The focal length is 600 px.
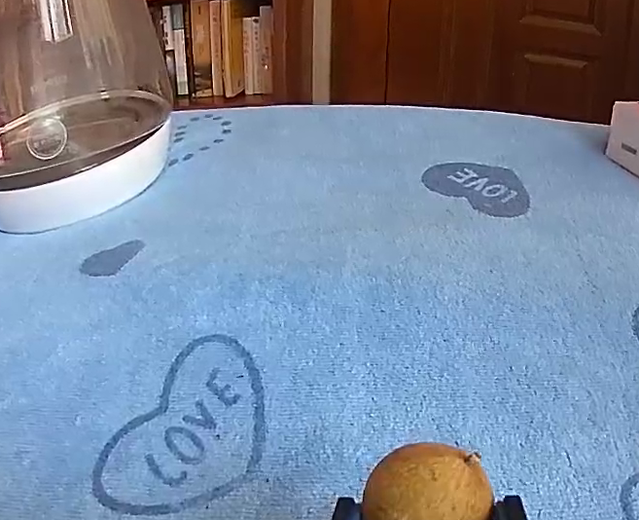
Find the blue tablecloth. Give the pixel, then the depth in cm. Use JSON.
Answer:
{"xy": [337, 323], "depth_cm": 24.1}

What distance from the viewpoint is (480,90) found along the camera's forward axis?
1.312 m

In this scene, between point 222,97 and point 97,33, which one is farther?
point 222,97

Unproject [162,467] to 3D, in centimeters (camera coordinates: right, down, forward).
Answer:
(-5.3, 6.5, 18.3)

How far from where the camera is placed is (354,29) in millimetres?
1310

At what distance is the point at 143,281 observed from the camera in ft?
0.893

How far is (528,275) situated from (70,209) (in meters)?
0.255

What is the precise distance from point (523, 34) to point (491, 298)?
1.180 m

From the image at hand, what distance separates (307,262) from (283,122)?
202 mm

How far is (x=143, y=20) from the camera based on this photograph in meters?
0.354

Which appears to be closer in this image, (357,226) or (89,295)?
(89,295)

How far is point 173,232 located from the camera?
1.026 feet

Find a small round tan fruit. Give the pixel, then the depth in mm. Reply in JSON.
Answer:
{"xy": [428, 498], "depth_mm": 103}

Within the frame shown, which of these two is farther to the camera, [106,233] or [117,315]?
[106,233]

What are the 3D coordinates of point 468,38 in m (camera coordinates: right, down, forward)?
(0.314, -0.512, 1.268)

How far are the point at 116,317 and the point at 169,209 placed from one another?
10.1 cm

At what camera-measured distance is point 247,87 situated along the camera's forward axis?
1.225m

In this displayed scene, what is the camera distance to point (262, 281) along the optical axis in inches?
10.56

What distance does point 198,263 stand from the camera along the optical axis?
284mm

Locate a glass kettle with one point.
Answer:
(48, 79)
